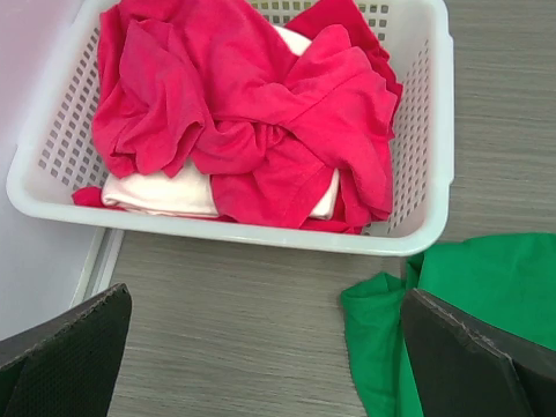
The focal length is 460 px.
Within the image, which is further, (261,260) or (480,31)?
(480,31)

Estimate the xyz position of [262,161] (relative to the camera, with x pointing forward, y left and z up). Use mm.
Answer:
(382, 13, 39)

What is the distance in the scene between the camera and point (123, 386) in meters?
0.389

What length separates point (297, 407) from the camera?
36.7cm

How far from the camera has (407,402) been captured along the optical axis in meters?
0.338

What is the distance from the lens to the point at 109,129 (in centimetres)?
43.1

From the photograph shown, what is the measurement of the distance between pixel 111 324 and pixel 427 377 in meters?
0.090

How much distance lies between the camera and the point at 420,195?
0.347 meters

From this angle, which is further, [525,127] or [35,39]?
[525,127]

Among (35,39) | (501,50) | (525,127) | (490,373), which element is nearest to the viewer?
(490,373)

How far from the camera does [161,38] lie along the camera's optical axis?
1.405 ft

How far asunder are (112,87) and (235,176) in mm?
168

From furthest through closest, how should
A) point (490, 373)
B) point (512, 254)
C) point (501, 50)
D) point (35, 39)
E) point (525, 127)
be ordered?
point (501, 50) > point (525, 127) > point (35, 39) > point (512, 254) > point (490, 373)

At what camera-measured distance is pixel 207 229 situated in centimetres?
33.4

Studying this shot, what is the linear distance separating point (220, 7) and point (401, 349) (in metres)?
0.338

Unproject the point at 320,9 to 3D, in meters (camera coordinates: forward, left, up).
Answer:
(0.429, -0.039, 0.183)

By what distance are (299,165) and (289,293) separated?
0.388ft

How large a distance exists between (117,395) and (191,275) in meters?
0.123

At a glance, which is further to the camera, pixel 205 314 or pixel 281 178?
pixel 205 314

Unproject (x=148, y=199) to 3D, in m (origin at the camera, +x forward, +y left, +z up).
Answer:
(0.422, 0.120, 0.008)

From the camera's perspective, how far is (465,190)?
0.440m

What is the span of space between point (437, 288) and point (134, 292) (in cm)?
27.3

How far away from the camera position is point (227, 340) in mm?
398
